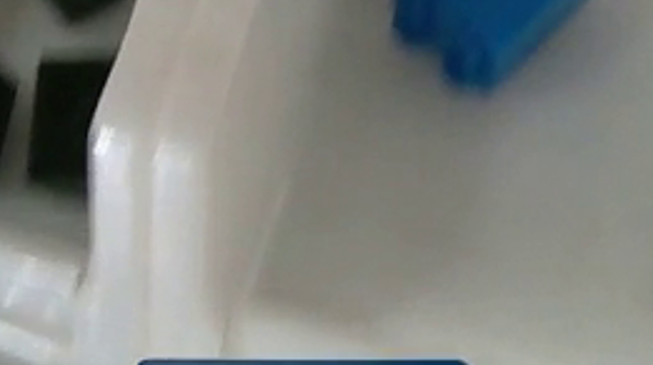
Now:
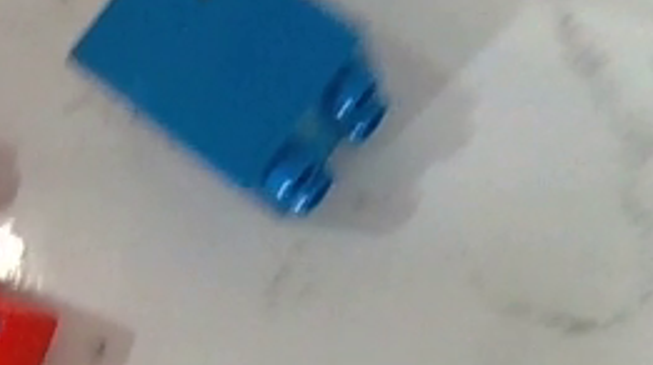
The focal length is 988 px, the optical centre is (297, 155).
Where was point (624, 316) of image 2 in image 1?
out of view
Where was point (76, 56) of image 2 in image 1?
out of view
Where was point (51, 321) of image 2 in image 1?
out of view
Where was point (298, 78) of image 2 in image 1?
out of view
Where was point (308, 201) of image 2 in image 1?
out of view
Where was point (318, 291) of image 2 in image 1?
out of view
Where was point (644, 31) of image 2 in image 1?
out of view
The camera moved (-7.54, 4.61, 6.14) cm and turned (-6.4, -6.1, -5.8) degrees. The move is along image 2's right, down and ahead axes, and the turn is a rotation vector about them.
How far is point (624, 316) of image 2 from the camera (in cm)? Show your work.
In image 1: out of view, so can't triangulate
Estimated depth ~ 16.7 cm
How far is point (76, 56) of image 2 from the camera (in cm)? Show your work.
In image 1: out of view, so can't triangulate
Estimated depth ~ 16.2 cm
